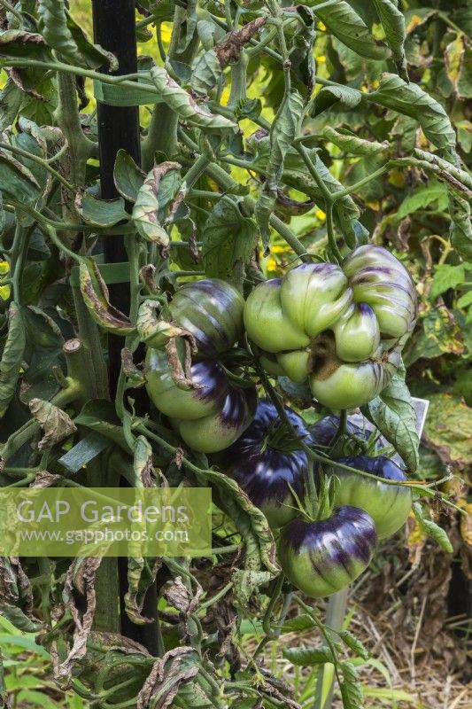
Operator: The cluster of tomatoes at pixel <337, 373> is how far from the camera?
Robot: 843 mm
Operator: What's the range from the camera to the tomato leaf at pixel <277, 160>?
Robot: 811 mm
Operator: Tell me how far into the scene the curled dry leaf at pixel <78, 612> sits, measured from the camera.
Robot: 870 mm
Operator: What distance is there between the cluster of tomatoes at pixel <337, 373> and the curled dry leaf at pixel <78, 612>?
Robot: 255 mm
